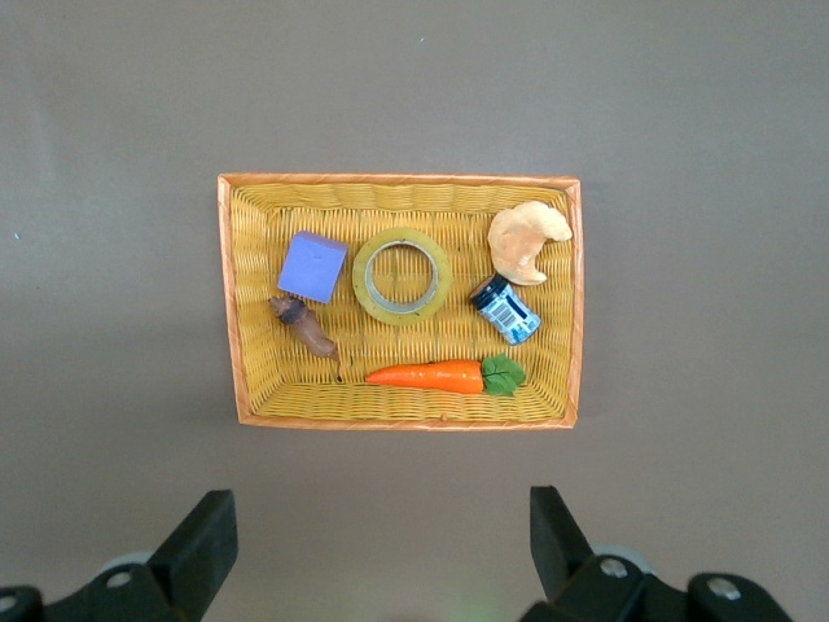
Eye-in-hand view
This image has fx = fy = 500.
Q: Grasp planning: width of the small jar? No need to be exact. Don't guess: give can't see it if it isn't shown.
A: 44 mm.
